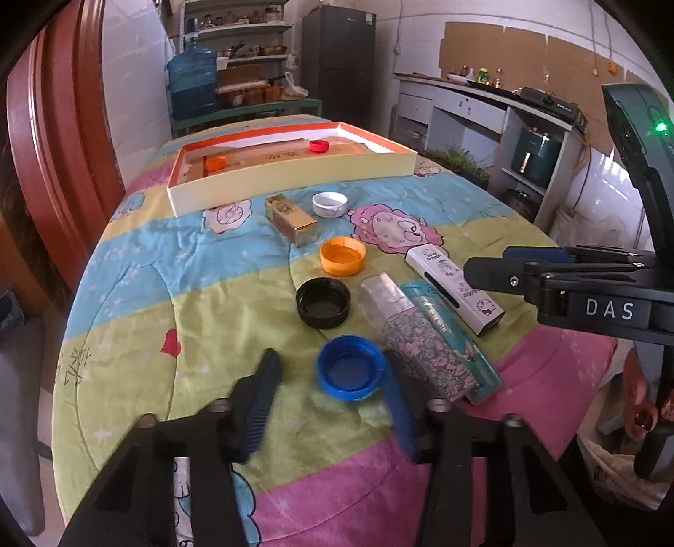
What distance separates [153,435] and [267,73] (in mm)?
2797

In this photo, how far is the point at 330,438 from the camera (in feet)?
0.326

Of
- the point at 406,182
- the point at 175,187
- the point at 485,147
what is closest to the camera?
the point at 175,187

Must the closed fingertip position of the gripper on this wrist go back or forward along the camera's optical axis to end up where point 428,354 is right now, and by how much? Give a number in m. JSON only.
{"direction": "back", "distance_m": 0.022}

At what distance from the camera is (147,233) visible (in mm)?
203

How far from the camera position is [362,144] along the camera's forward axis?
15.53 inches

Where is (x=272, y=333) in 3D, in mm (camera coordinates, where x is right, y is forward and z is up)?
(-32, 137, -24)

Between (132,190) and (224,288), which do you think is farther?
(132,190)

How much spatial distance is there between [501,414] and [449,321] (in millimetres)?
61

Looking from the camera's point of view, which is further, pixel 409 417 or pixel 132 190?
pixel 132 190

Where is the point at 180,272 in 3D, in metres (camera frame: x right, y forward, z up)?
(-0.110, 0.166, 0.011)

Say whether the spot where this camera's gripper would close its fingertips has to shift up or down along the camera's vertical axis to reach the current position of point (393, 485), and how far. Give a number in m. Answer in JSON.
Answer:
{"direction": "down", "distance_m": 0.047}

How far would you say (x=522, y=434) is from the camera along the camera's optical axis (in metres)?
0.053

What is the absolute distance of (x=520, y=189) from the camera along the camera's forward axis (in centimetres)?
111.6

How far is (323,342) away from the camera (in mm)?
135

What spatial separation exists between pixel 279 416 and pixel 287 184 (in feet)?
0.736

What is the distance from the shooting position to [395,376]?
9.4cm

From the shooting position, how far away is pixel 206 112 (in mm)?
971

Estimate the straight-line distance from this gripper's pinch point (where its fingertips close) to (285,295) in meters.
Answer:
0.049

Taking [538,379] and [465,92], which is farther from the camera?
[465,92]

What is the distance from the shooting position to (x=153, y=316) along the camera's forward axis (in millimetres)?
137

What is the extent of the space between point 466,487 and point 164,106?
132.5 cm

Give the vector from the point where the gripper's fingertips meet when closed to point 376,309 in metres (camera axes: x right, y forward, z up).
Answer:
(0.023, 0.002, 0.024)

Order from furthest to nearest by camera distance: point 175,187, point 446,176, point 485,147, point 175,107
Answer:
1. point 485,147
2. point 175,107
3. point 446,176
4. point 175,187

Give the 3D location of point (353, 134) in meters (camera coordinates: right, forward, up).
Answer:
(0.038, 0.411, 0.279)

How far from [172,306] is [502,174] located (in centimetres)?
151.0

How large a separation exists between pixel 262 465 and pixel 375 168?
12.07 inches
